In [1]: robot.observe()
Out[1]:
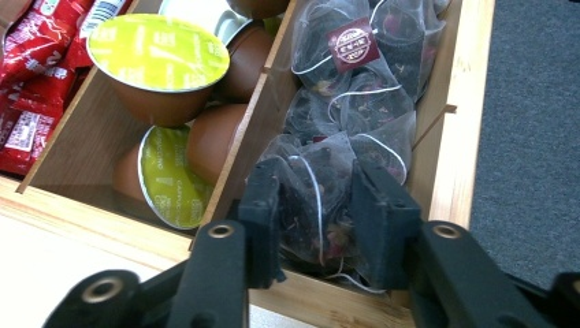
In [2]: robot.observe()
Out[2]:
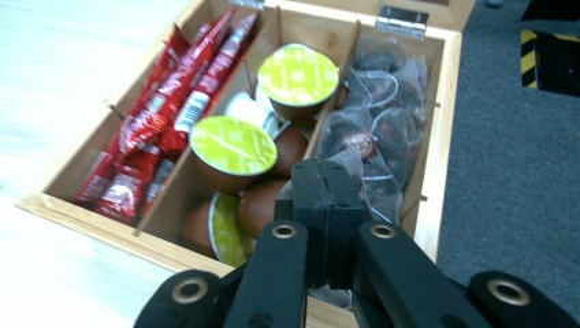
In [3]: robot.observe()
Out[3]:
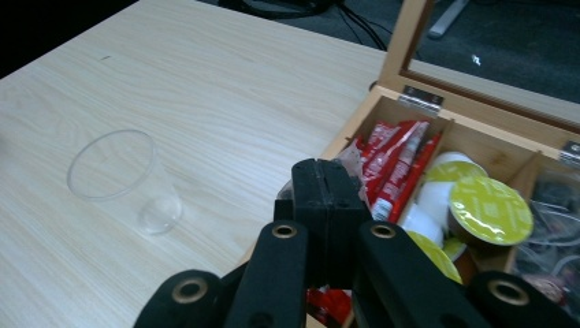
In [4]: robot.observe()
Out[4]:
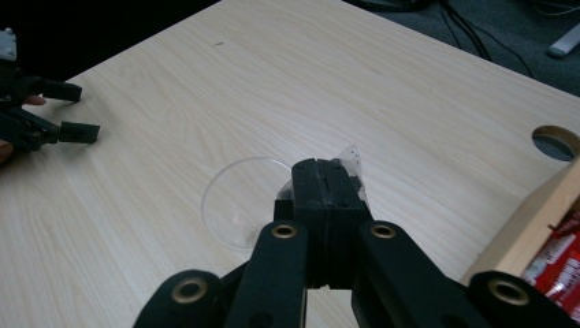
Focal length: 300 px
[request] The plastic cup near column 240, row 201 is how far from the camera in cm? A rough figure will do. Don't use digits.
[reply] twenty-three centimetres
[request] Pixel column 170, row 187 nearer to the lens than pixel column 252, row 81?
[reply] yes
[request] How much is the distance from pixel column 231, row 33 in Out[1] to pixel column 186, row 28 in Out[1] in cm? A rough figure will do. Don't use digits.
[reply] three centimetres
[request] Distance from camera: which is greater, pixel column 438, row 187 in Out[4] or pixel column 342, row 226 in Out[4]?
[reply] pixel column 438, row 187 in Out[4]
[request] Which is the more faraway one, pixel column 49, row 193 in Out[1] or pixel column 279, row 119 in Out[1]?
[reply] pixel column 279, row 119 in Out[1]
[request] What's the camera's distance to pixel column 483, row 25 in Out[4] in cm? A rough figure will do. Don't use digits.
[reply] one hundred forty-six centimetres
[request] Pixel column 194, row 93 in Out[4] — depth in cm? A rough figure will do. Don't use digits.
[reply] forty centimetres
